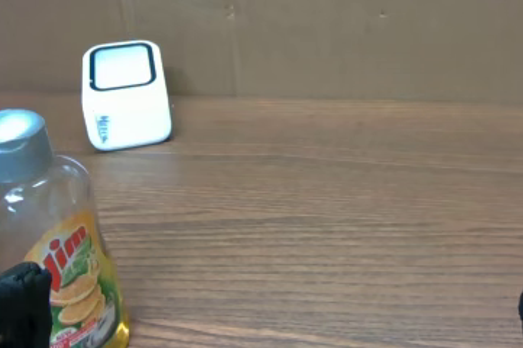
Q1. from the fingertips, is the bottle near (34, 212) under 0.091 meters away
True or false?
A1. False

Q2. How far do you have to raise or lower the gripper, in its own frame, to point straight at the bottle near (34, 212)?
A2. 0.065 meters down

